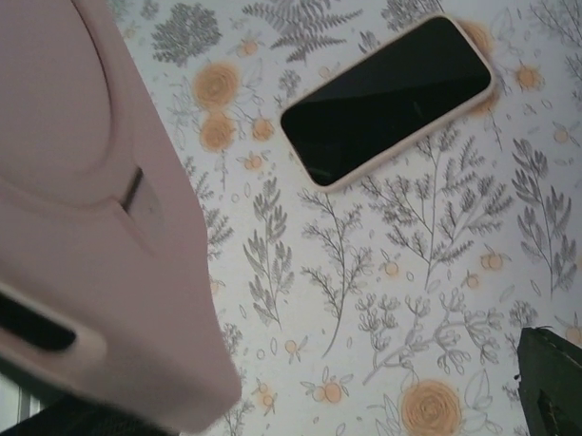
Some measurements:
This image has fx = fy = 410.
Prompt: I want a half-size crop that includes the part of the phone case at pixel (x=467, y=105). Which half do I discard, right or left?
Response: left

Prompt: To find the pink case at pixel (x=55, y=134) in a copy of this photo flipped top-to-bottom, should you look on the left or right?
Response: left

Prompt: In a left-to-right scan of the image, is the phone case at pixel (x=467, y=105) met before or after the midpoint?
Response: after

